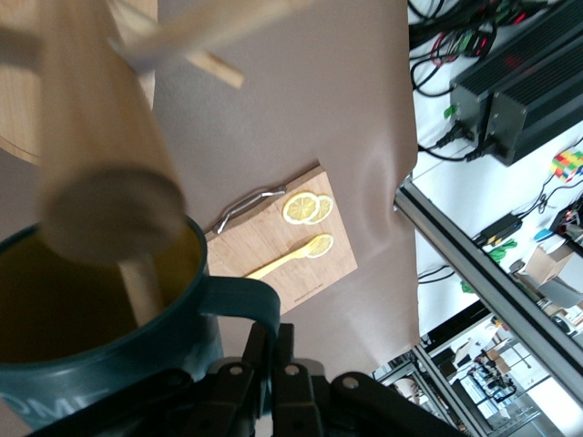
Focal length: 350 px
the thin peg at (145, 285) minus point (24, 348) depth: -24 mm
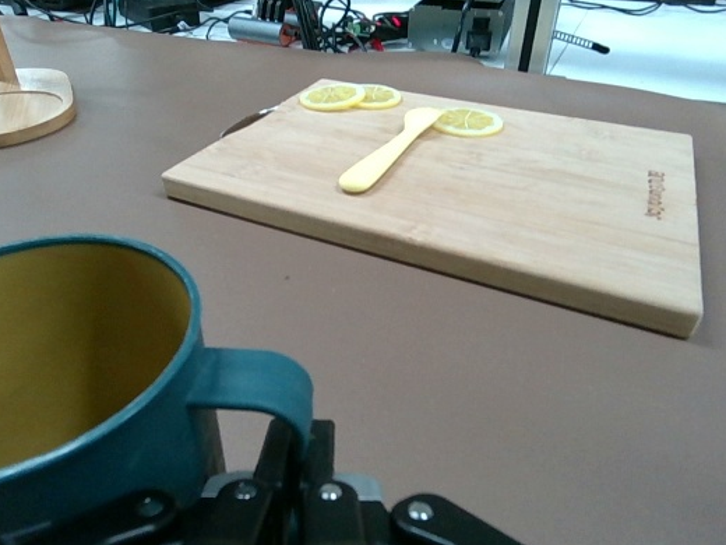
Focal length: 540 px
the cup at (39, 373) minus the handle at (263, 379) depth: 33 mm
